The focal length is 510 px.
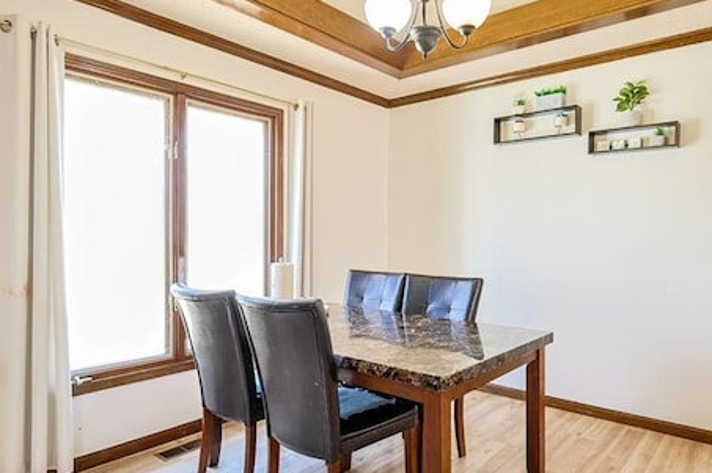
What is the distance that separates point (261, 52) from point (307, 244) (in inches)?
51.9

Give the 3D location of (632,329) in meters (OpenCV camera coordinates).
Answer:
(1.79, 0.60, 3.19)

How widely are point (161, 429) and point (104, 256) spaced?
3.42 ft

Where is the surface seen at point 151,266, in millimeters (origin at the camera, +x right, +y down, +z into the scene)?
(-1180, 177, 3014)

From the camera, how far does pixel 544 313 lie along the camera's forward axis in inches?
141

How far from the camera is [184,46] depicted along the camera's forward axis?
311 centimetres

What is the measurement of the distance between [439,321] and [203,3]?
207 cm

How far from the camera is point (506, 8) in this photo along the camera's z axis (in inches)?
123

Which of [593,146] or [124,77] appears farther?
[593,146]

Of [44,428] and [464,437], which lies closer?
[44,428]

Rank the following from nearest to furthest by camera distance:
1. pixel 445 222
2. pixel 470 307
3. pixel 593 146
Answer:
pixel 470 307
pixel 593 146
pixel 445 222

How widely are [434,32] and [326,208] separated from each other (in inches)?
83.5

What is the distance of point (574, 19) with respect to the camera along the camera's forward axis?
9.41ft

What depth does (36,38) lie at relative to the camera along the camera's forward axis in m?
2.43

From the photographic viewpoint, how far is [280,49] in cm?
339

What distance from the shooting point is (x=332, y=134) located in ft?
13.3

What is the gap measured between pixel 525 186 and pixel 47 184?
9.72ft

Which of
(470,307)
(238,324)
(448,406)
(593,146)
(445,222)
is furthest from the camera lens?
(445,222)

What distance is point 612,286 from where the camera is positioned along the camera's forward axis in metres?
3.28

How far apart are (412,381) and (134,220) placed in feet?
6.56

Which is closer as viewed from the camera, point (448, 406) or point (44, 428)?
point (448, 406)

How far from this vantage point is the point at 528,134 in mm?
3677

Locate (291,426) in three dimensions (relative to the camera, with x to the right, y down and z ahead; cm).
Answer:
(-25, 73, 195)
